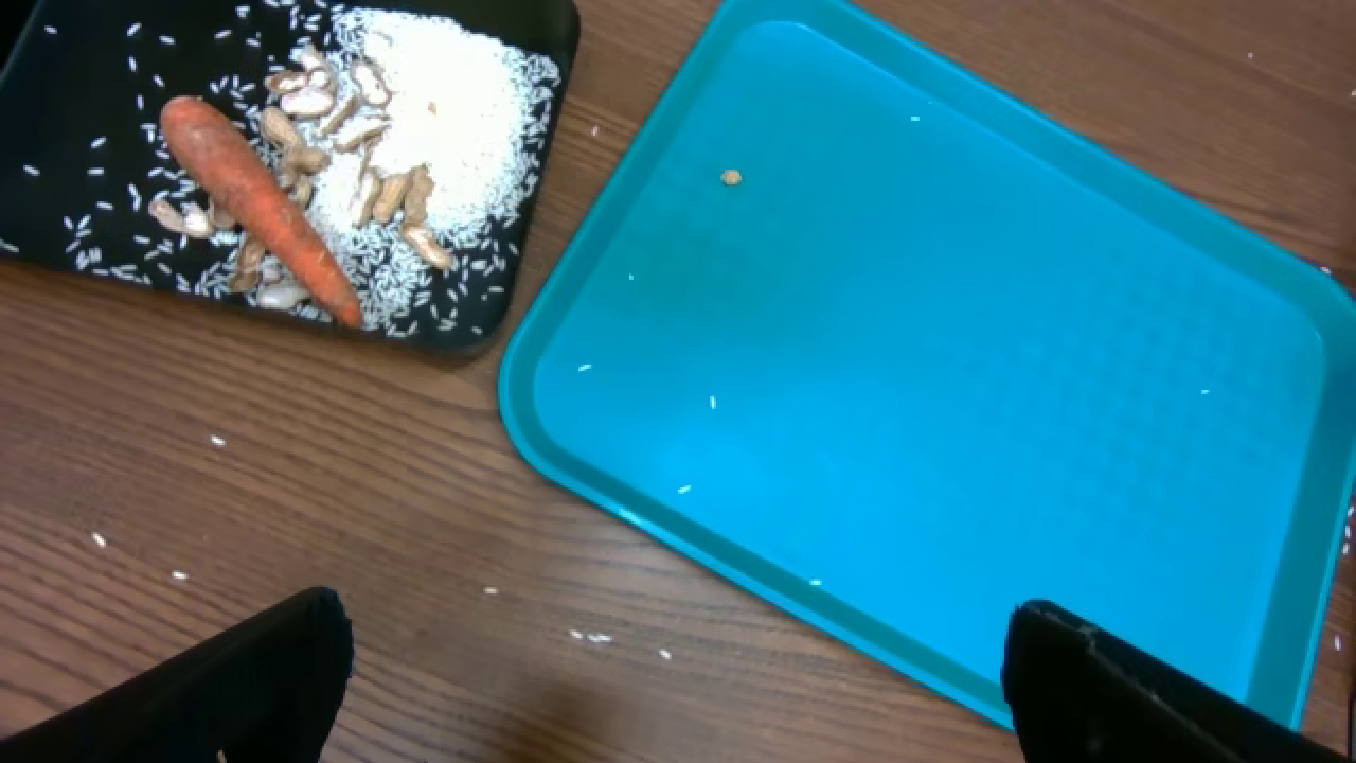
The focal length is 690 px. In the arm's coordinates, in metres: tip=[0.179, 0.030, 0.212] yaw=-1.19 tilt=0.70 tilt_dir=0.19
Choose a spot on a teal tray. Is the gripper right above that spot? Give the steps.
Teal tray: at (924, 369)
Spot straight below the gripper: (598, 571)
Error right in the picture ≈ 0.160 m
Error up in the picture ≈ 0.099 m
Picture right, in the arm's axes = (cos(yaw), sin(yaw)) = (cos(-1.19), sin(-1.19)) = (0.372, -0.928)
Picture up, in the arm's axes = (-sin(yaw), cos(yaw)) = (0.928, 0.372)
Move = error right · picture right + error up · picture up = 0.160 · (0.372, -0.928) + 0.099 · (0.928, 0.372) = (0.151, -0.112) m
Goal = tip + move = (0.179, 0.030) + (0.151, -0.112) = (0.330, -0.082) m
Length of the move = √(0.151² + (-0.112)²) = 0.188 m
Lined up (within 0.02 m)? 0.188 ≥ 0.02, so no
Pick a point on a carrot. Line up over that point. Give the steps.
Carrot: at (208, 147)
Spot straight below the gripper: (598, 571)
Error right in the picture ≈ -0.172 m
Error up in the picture ≈ 0.172 m
Picture right, in the arm's axes = (cos(yaw), sin(yaw)) = (cos(-1.19), sin(-1.19)) = (0.372, -0.928)
Picture up, in the arm's axes = (-sin(yaw), cos(yaw)) = (0.928, 0.372)
Move = error right · picture right + error up · picture up = -0.172 · (0.372, -0.928) + 0.172 · (0.928, 0.372) = (0.096, 0.224) m
Goal = tip + move = (0.179, 0.030) + (0.096, 0.224) = (0.275, 0.254) m
Length of the move = √(0.096² + 0.224²) = 0.244 m
Already lined up (within 0.02 m)? 0.244 ≥ 0.02, so no
